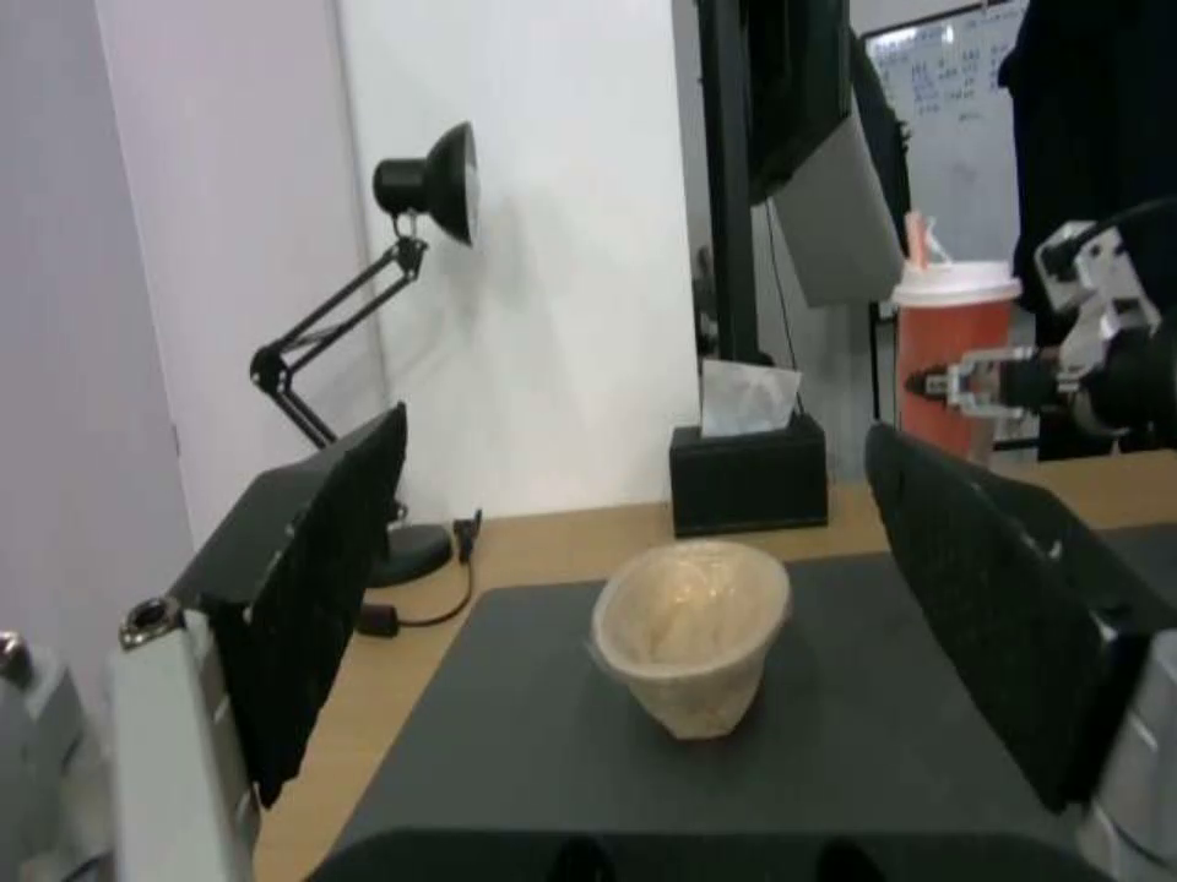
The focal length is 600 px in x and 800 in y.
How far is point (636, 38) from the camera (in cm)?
88.7
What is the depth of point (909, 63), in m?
2.617
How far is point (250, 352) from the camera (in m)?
1.038
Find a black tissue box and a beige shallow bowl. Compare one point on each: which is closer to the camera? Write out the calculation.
Black tissue box: pixel (746, 482), depth ≈ 78.5 cm
Beige shallow bowl: pixel (688, 620), depth ≈ 54.0 cm
Compare the depths: 54.0 < 78.5
Closer to the camera: beige shallow bowl
